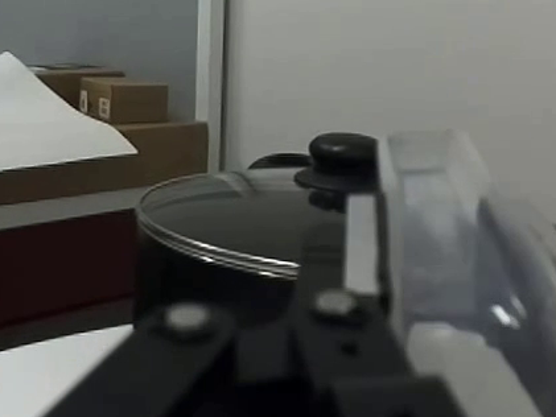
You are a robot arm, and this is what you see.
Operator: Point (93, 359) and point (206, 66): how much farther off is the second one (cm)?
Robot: 63.7 centimeters
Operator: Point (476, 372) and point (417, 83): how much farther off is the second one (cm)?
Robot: 94.1 centimeters
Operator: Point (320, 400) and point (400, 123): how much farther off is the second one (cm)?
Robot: 99.8 centimeters
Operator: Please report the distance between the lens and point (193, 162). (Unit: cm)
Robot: 122.7 centimeters
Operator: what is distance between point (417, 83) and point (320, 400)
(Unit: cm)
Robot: 99.8 centimeters
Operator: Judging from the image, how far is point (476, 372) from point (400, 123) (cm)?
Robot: 98.0 centimeters
